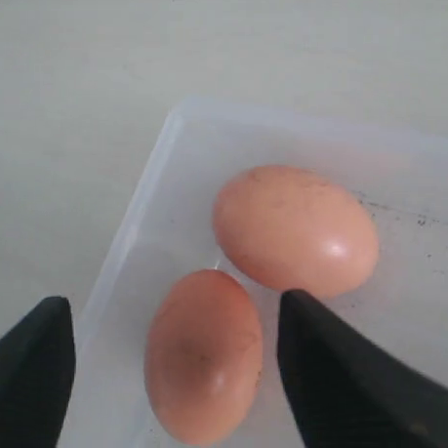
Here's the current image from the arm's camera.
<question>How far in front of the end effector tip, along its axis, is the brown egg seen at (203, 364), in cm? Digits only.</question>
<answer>2.5</answer>
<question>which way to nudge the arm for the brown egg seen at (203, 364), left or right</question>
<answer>right</answer>
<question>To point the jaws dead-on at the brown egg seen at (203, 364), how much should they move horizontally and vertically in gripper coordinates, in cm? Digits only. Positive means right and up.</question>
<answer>[1.0, -3.1]</answer>
